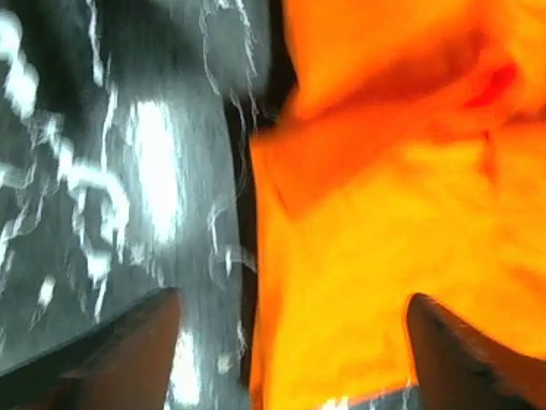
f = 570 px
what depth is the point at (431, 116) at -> 8.1in
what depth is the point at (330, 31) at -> 7.4in
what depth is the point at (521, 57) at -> 9.0in
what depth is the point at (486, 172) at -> 9.4in
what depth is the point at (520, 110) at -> 9.5in
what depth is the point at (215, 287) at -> 9.5in
